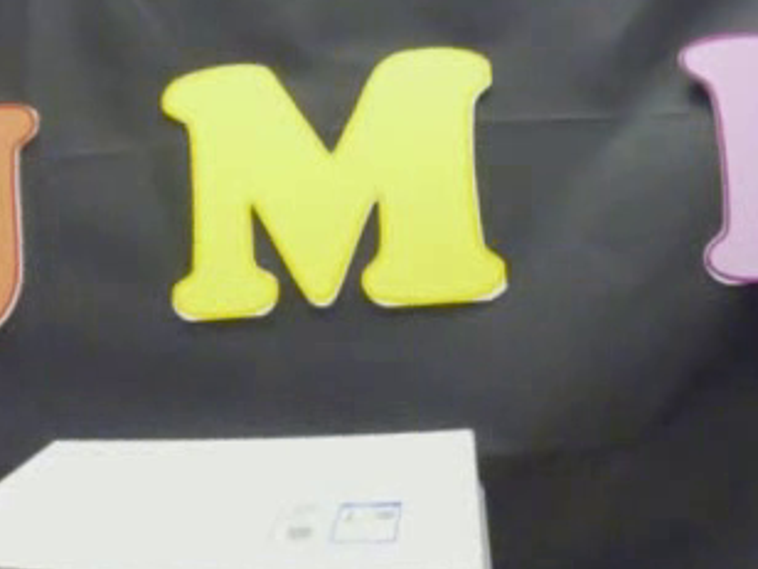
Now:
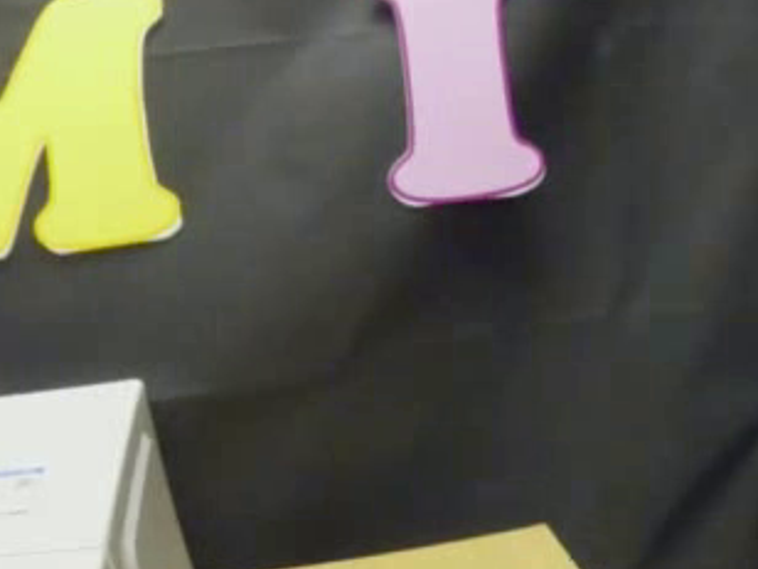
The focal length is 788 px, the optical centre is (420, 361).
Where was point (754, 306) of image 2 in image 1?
out of view
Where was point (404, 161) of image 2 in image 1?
[719, 240]
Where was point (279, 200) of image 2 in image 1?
[600, 270]
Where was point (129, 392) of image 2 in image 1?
[462, 442]
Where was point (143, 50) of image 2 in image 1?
[474, 116]
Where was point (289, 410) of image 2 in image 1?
[592, 471]
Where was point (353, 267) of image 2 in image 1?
[665, 339]
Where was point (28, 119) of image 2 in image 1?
[360, 174]
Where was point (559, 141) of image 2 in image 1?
out of view
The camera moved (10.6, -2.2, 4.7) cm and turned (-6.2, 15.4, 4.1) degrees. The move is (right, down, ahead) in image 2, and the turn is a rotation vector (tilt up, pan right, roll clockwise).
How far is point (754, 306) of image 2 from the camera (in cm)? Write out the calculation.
In image 1: out of view, so can't triangulate
Estimated depth ≈ 93.6 cm
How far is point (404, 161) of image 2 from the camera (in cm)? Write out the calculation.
In image 1: (719, 240)
Lens distortion: too large to triangulate
Estimated depth ≈ 80.6 cm
